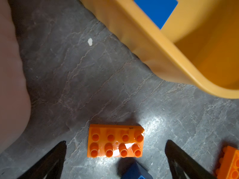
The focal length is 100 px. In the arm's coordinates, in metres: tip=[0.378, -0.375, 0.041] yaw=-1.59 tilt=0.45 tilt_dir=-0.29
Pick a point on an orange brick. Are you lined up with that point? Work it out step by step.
Orange brick: pixel (112, 133)
Going straight down, the gripper lands at: (112, 137)
Gap right in the image: about 0.001 m
Gap up in the image: about 0.005 m
Image right, in the arm's axes = (cos(yaw), sin(yaw)) = (cos(-1.59), sin(-1.59)) = (-0.019, -1.000)
Image up, in the arm's axes = (-sin(yaw), cos(yaw)) = (1.000, -0.019)
Move = gap right * image right + gap up * image up = 0.001 * (-0.019, -1.000) + 0.005 * (1.000, -0.019) = (0.005, -0.001) m
Target = tip + move = (0.378, -0.375) + (0.005, -0.001) = (0.383, -0.376) m
Distance to move = sqrt(0.005^2 + (-0.001)^2) = 0.005 m
Lined up (within 0.02 m)? 0.005 < 0.02, so yes
